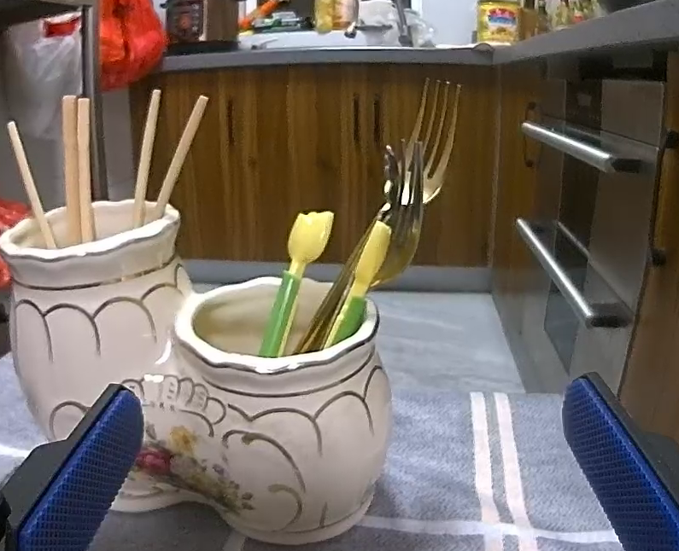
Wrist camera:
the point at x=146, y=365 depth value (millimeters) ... 191
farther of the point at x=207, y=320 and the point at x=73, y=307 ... point at x=207, y=320
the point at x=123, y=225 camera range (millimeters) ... 241
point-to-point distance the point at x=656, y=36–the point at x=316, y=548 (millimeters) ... 543
